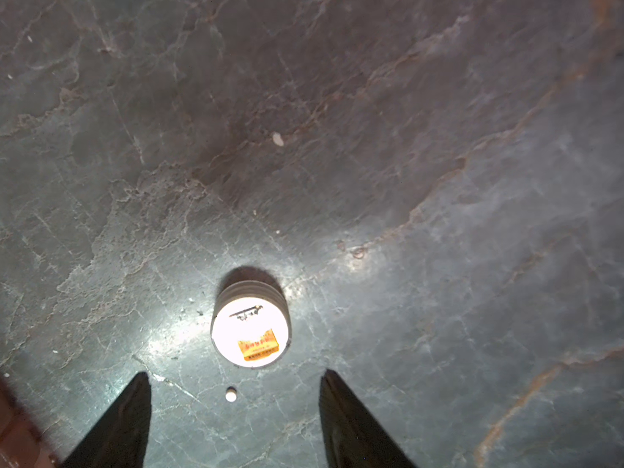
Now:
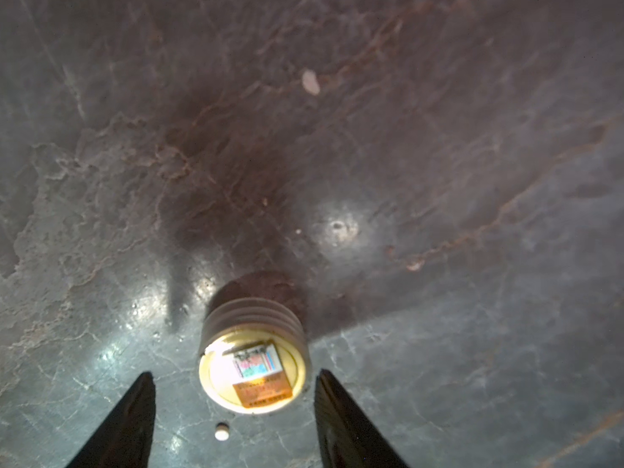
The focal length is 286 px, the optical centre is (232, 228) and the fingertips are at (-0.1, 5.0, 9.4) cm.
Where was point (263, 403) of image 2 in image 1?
[259, 356]
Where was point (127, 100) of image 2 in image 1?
[169, 153]
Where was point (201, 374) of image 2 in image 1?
[214, 339]
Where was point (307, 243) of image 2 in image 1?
[284, 240]
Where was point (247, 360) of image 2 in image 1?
[245, 320]
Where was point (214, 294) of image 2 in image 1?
[222, 278]
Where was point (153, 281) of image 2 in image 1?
[181, 269]
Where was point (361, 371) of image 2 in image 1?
[333, 339]
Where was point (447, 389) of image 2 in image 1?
[401, 354]
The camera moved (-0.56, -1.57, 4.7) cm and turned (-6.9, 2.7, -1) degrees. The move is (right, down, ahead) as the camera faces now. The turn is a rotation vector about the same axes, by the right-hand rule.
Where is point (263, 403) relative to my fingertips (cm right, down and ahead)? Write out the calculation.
Match in image 1: (259, 356)
Lens distortion: small
With the camera's turn undone = (259, 356) rotated by (6.9, -2.7, 1) degrees = (243, 317)
Parallax in y = 317 − 403 = -86 px
Pixels from centre = 317 − 228 = 89 px
Depth = (focal length × move down − pixels from centre × move ahead) ÷ parallax = (286 × (-1.57) − 89 × 4.7) ÷ (-86) = (-449.02 − 418.3) ÷ (-86) = -867.32 ÷ (-86) = 10.1 cm
Right of the camera ≈ 1.1 cm
Down from the camera ≈ 5.8 cm
Offset = (right, down, depth) − fingertips = (1.1, 5.8, 10.1) − (-0.1, 5.0, 9.4) = (1.2, 0.8, 0.7) cm
If I closed now, would that point be between the fingertips? yes
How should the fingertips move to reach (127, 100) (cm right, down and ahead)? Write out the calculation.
Match in image 1: (169, 153)
Lens distortion: small
With the camera's turn undone = (169, 153) rotated by (6.9, -2.7, 1) degrees = (154, 112)
Parallax in x = 154 − 127 = 27 px
Pixels from centre = 154 − 232 = -78 px
Depth = (focal length × move right − pixels from centre × move ahead) ÷ parallax = (286 × (-0.56) − (-78) × 4.7) ÷ 27 = (-160.16 − (-366.6)) ÷ 27 = 206.44 ÷ 27 = 7.6 cm
Right of the camera ≈ -2.8 cm
Down from the camera ≈ -3.2 cm
Offset = (right, down, depth) − fingertips = (-2.8, -3.2, 7.6) − (-0.1, 5.0, 9.4) = (-2.7, -8.2, -1.8) cm
If I closed now, would that point be between the fingertips? no
